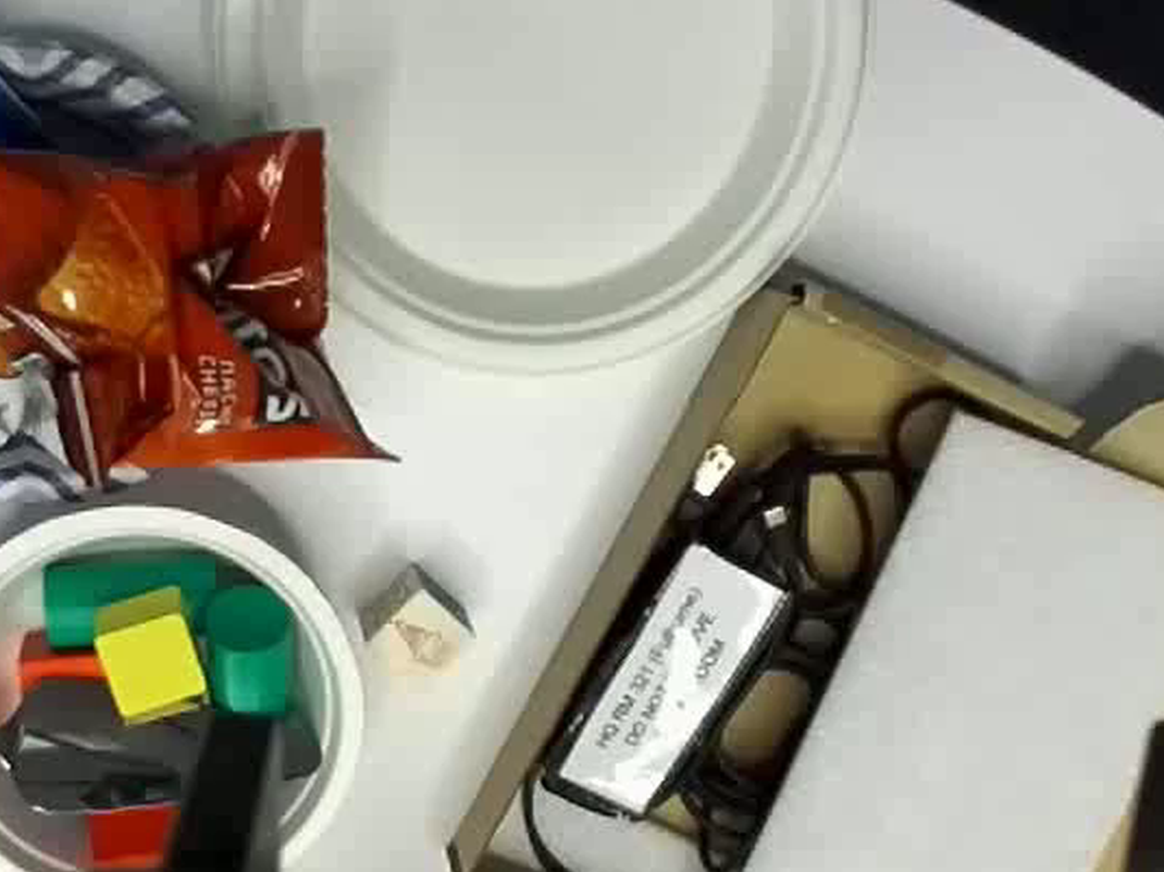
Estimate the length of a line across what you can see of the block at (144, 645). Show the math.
True span ≈ 4.2 cm
Edge pixels: (132, 596), (163, 716)
Apparent span = √((163 − 132)² + (716 − 596)²) = 124 px
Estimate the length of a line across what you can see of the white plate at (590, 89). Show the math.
True span ≈ 21.8 cm
Edge pixels: (220, 89), (858, 89)
Apparent span = 858 − 220 = 638 px
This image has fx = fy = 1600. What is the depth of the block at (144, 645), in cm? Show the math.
Distance from the camera = focal length × true span / apparent span = 1600 × 4.2 / 124 = 54.2 cm
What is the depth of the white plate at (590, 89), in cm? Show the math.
Distance from the camera = focal length × true span / apparent span = 1600 × 21.8 / 638 = 54.7 cm
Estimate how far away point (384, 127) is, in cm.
55.0
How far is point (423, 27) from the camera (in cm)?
54.0
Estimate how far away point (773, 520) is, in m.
0.590
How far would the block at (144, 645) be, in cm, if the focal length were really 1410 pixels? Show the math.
Distance from the camera = focal length × true span / apparent span = 1410 × 4.2 / 124 = 47.8 cm
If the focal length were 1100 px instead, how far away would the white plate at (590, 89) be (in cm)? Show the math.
Distance from the camera = focal length × true span / apparent span = 1100 × 21.8 / 638 = 37.6 cm
